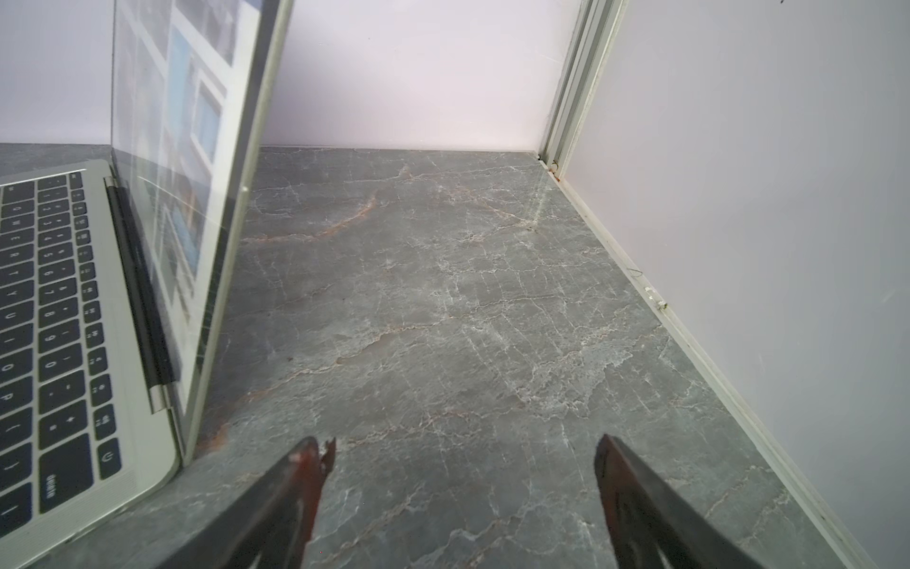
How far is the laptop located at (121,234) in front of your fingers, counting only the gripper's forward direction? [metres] 0.153 metres
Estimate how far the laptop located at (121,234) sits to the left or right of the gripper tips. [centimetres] left by 24.3 centimetres
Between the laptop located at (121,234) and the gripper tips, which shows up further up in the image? the laptop located at (121,234)
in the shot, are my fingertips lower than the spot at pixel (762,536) no
